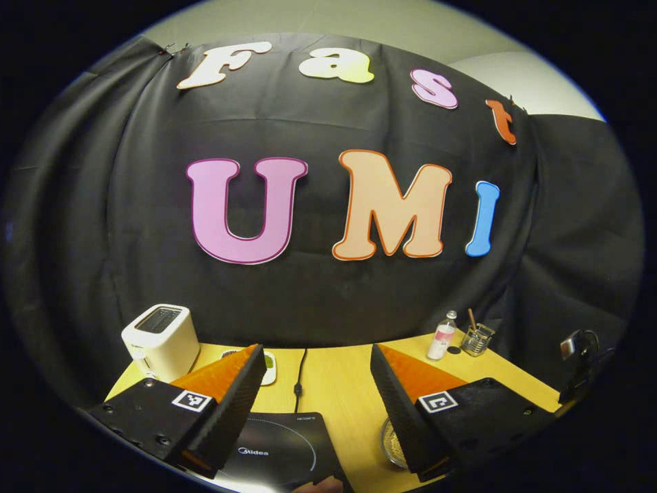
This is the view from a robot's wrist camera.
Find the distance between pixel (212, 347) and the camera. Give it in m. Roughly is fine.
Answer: The estimated depth of pixel (212, 347) from the camera is 0.50 meters.
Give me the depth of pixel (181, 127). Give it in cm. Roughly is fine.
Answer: The camera sees pixel (181, 127) at a depth of 41 centimeters.
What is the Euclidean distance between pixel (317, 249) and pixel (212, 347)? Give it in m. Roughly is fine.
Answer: A string stretched from pixel (317, 249) to pixel (212, 347) would measure 0.44 meters.
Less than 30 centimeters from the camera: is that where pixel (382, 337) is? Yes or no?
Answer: no
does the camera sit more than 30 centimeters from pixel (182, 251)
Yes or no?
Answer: yes
